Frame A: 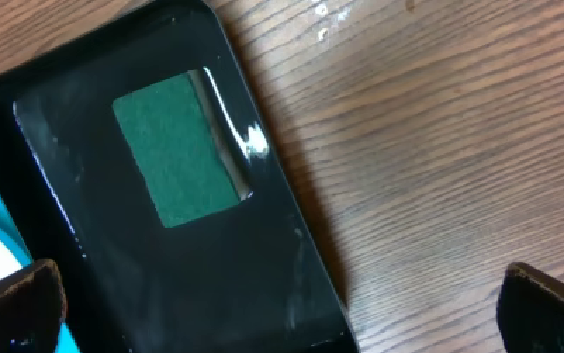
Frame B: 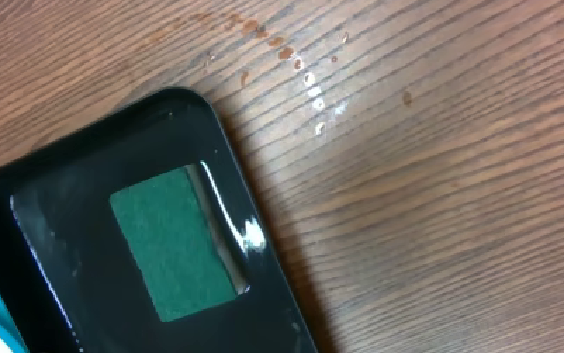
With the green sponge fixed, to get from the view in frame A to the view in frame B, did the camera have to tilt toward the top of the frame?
yes
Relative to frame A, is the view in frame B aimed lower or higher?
higher
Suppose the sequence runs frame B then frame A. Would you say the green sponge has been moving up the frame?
yes
